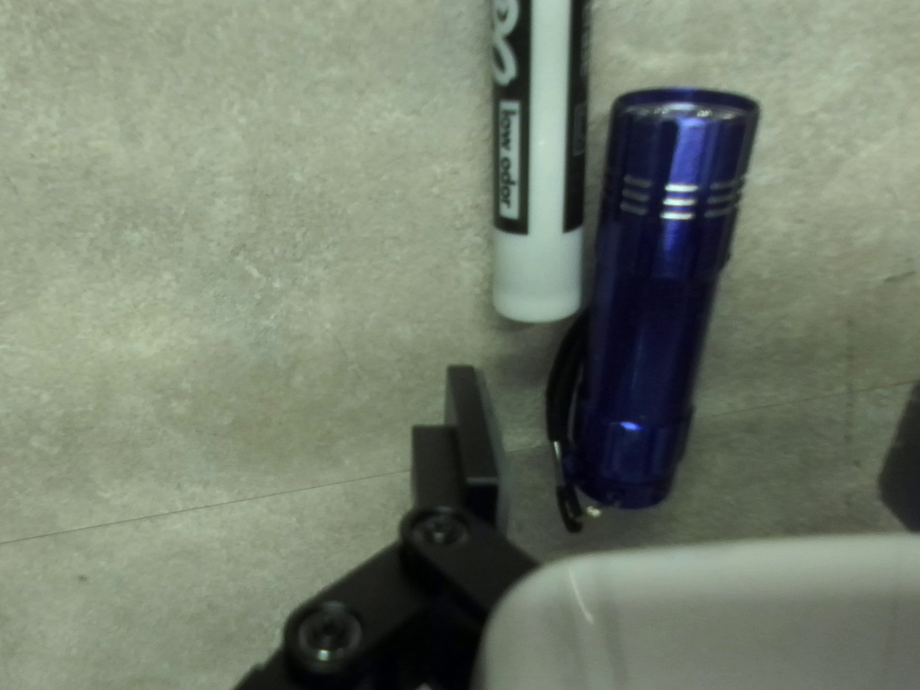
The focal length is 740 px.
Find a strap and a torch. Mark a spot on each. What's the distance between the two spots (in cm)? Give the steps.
Strap: at (561, 398), depth ≈ 17.6 cm
Torch: at (667, 293), depth ≈ 14.0 cm
Difference across the image ≈ 2.4 cm
Depth difference = 17.6 - 14.0 = 3.6 cm
Total distance = √(difference across the image² + depth difference²) = √(2.4² + 3.6²) = 4.3 cm
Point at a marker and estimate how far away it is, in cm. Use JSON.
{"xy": [540, 176], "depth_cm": 13.7}
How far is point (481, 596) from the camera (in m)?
0.09
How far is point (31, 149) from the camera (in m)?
0.15
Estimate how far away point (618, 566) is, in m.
0.08
